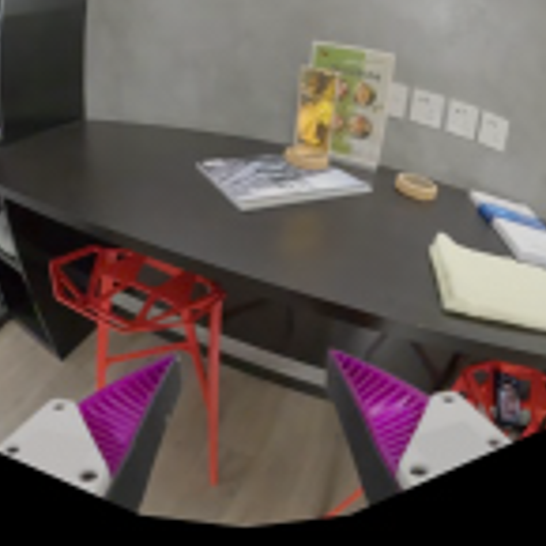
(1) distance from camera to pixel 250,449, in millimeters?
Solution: approximately 1146 mm
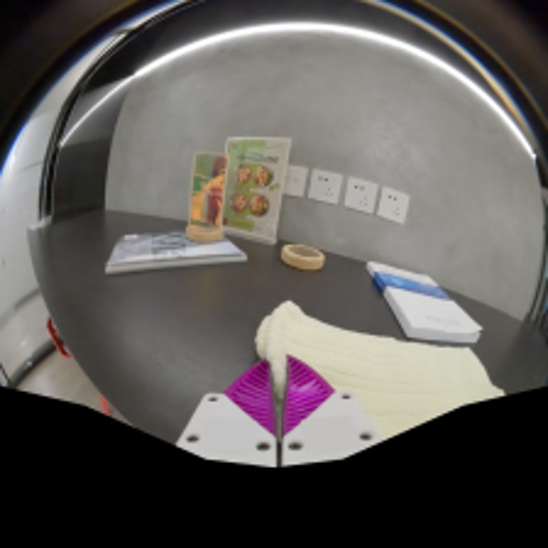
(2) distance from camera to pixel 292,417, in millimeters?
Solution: approximately 84 mm
